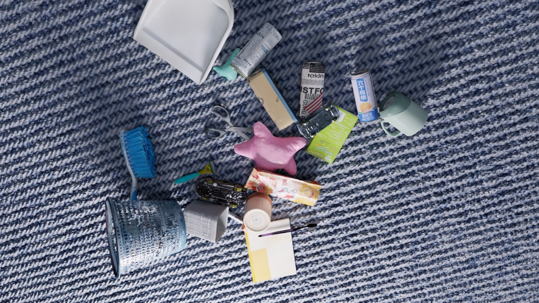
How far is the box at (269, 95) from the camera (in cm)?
104.1
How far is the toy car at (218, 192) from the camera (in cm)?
115.7
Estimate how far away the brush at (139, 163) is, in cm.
114.7
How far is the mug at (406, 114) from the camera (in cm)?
105.3
